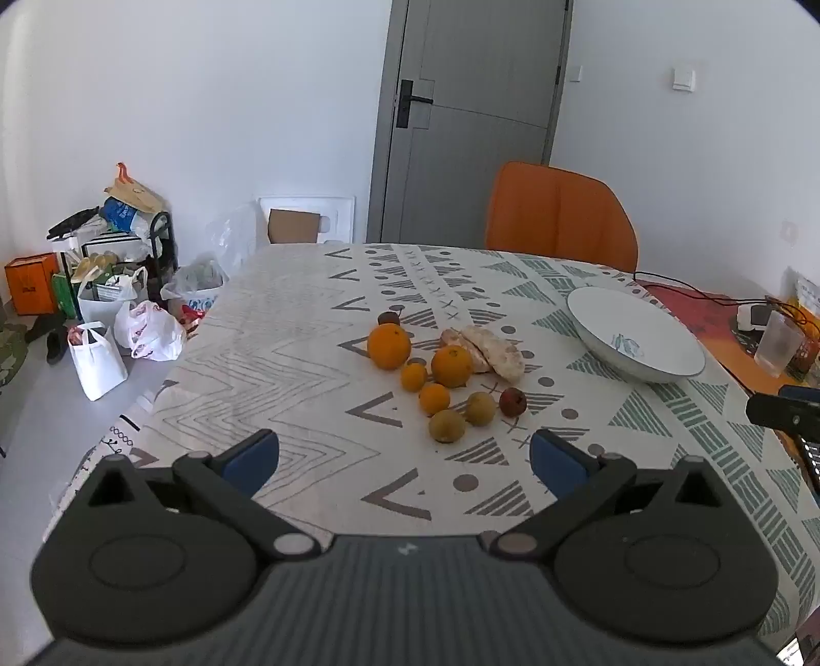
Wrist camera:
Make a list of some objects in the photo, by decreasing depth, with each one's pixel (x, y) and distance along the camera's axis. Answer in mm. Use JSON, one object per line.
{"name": "brown cardboard piece", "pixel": [284, 226], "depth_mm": 1676}
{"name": "white plastic bag", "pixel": [236, 237], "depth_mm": 1512}
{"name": "white plastic bag", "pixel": [197, 285], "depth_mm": 1500}
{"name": "gray door", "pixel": [476, 87], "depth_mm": 1479}
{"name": "white plastic bag", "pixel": [141, 223], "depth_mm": 1348}
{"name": "white plastic bag", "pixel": [105, 312], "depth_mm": 1250}
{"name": "white plastic bag", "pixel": [147, 329], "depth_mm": 1250}
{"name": "white tote bag", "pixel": [100, 367], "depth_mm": 1084}
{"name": "orange chair", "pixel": [534, 209], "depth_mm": 882}
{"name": "white plate", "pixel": [629, 333], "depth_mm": 467}
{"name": "orange fruit", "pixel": [389, 345], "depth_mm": 344}
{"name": "orange fruit", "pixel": [451, 367], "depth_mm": 335}
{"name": "orange fruit", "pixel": [413, 378], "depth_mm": 330}
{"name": "dark red round fruit", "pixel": [512, 402], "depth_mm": 313}
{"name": "orange fruit", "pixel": [433, 398], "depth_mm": 310}
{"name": "green round fruit", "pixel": [480, 410], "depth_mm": 302}

